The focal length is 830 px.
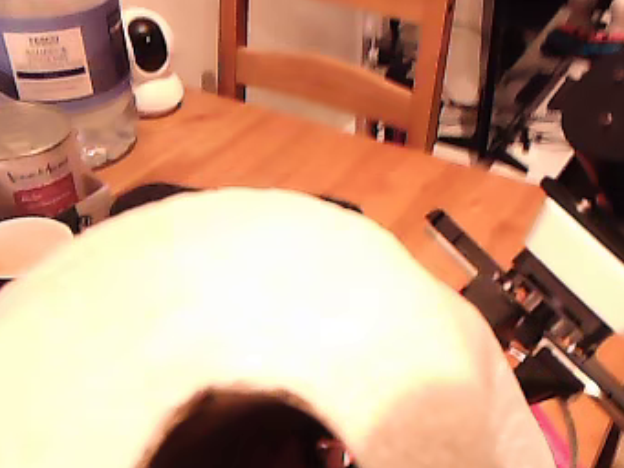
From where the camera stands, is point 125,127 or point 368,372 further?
point 125,127

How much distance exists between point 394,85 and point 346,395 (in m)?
1.00

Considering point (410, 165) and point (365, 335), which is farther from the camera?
point (410, 165)

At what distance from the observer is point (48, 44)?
0.85m

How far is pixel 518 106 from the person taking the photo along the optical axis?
1771mm

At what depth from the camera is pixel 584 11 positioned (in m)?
2.10

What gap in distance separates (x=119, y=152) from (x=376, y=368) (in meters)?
0.89

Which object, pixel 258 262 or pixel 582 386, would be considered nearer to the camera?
pixel 258 262

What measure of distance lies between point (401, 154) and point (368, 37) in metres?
0.58

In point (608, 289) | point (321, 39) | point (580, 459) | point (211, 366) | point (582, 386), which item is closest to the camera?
point (211, 366)

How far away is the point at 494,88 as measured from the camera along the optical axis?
1780mm

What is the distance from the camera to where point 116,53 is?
909 millimetres

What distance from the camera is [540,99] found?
1.79 metres

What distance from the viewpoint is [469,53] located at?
177.0 cm

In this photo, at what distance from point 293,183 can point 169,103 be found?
220 mm

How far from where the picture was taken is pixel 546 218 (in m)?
0.34

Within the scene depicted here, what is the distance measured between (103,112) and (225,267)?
33.10 inches

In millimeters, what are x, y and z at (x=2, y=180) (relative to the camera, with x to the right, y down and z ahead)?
(-259, -44, 737)

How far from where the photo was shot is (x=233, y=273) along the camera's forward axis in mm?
109

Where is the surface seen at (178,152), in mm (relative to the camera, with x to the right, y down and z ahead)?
(-150, -91, 968)

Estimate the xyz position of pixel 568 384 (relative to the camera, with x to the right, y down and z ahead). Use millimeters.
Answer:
(126, 74, 393)

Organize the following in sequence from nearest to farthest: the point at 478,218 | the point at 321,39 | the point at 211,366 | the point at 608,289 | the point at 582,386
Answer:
the point at 211,366
the point at 608,289
the point at 582,386
the point at 478,218
the point at 321,39
